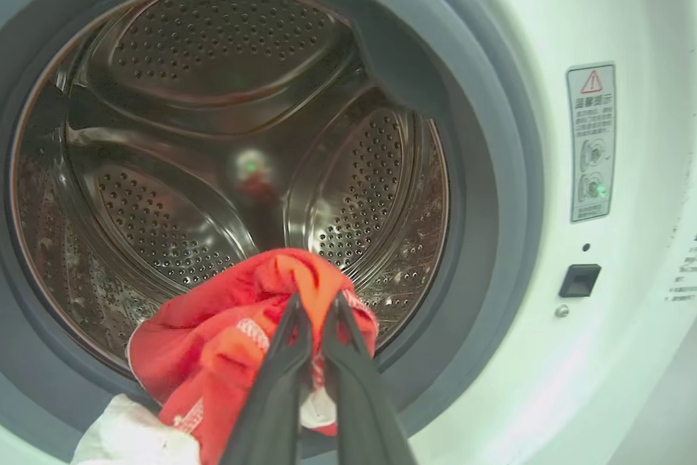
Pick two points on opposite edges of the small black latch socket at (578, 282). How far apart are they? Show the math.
Real size ≈ 2.2 cm
Edges: (573, 297), (586, 264)
Size in pixels = √((586 − 573)² + (297 − 264)²) = 35 px
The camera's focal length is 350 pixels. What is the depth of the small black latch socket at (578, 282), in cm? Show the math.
Distance = focal length × real size / size in pixels = 350 × 2.2 / 35 = 22.0 cm
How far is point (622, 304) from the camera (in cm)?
21.4
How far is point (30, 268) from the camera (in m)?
0.235
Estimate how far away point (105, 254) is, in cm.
51.7
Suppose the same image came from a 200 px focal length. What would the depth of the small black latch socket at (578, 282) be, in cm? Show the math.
Distance = focal length × real size / size in pixels = 200 × 2.2 / 35 = 12.6 cm
